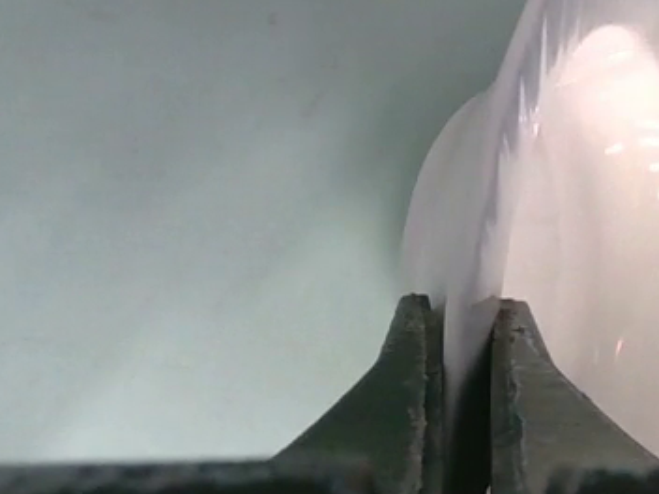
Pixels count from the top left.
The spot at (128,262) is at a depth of 6.3 inches.
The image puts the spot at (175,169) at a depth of 6.4 inches.
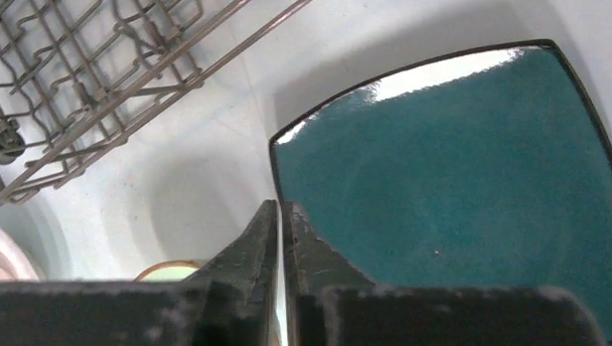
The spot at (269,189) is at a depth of 12.3 inches.
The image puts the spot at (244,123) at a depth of 12.0 inches.
